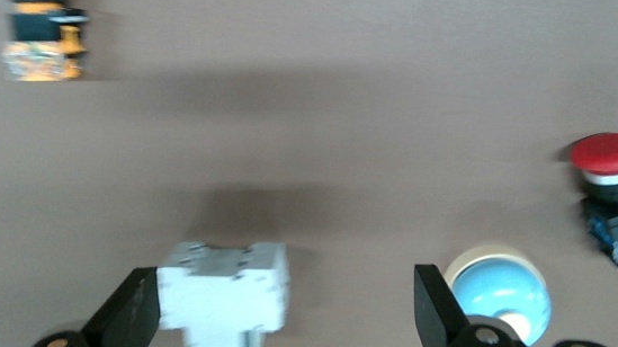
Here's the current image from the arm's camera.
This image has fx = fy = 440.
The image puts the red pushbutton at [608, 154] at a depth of 246 mm.
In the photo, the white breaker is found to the left of the gripper.
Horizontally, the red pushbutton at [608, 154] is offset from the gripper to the right.
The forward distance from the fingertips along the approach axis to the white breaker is 99 mm.
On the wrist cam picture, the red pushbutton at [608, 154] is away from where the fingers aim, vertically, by 27 mm up.
